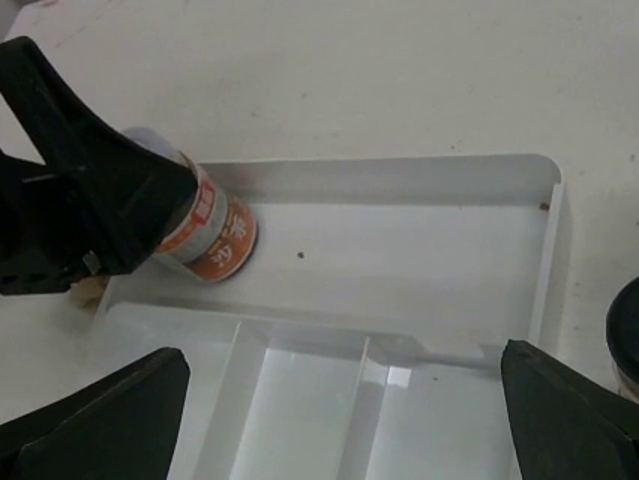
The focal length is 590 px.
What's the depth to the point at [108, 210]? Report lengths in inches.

Approx. 10.6 inches

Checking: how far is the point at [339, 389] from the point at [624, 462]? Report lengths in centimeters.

Approx. 25.0 centimeters

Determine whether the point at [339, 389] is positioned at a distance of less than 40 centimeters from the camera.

Yep

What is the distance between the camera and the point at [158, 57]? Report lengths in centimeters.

Approx. 56.8 centimeters

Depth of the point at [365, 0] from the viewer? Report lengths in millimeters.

Approx. 469 millimeters

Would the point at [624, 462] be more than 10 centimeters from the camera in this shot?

Nope

